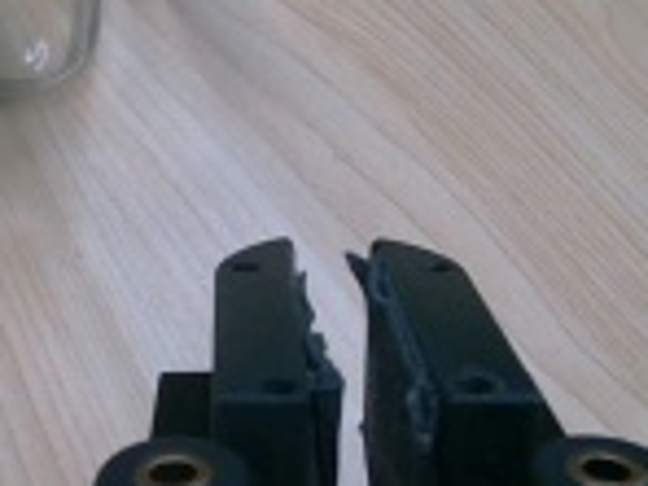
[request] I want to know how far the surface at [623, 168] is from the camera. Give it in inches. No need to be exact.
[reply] 11
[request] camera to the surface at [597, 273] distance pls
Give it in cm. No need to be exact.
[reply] 25
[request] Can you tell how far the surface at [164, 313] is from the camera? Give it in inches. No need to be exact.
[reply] 8
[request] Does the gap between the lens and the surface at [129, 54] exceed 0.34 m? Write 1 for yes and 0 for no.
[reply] 0
